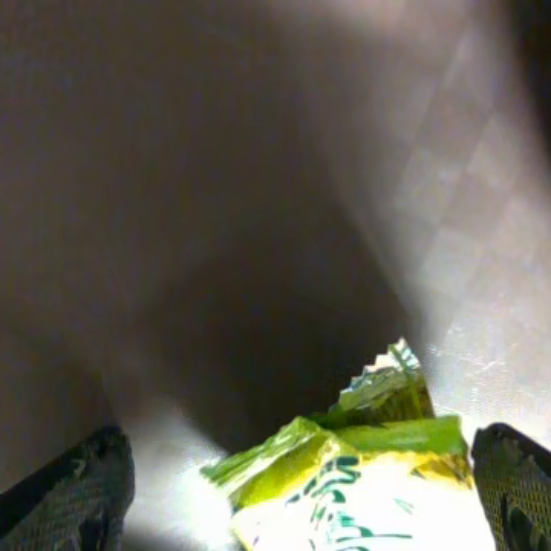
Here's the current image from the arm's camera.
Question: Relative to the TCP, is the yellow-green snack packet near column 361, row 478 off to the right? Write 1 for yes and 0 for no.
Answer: 1

